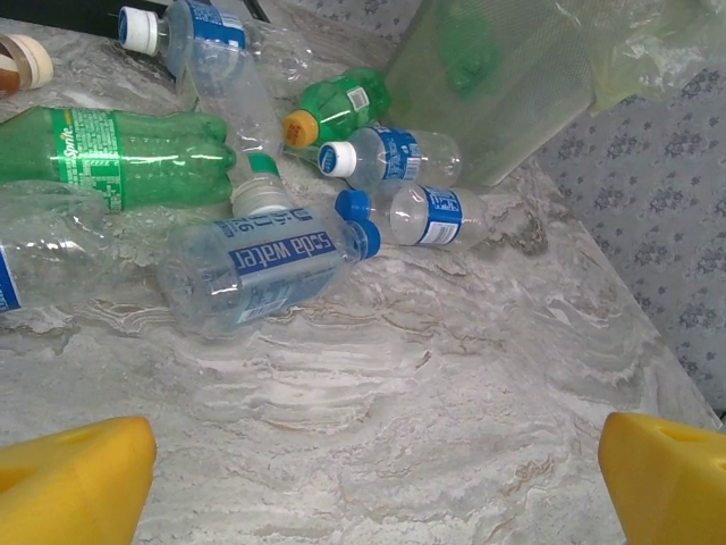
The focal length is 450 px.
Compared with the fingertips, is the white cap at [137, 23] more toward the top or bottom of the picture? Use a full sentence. The white cap at [137, 23] is closer to the top edge than the fingertips.
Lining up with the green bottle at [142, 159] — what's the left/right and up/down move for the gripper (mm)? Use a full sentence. For a straight-on approach to the green bottle at [142, 159], shift the end effector 135 mm to the left and 21 mm up.
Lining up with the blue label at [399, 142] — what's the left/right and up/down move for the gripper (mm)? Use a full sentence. For a straight-on approach to the blue label at [399, 142], shift the end effector 23 mm to the right and 4 mm up.
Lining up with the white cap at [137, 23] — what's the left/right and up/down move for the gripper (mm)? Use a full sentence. For a straight-on approach to the white cap at [137, 23], shift the end effector 182 mm to the left and 99 mm up.
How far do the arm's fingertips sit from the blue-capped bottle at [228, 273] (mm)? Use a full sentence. The distance from the fingertips to the blue-capped bottle at [228, 273] is 173 mm.
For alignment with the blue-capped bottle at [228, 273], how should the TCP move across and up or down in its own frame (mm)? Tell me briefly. Shift 80 mm to the left and 33 mm down.
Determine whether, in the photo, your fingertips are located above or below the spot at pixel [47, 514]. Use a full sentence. In the photo, the fingertips are above the spot at pixel [47, 514].
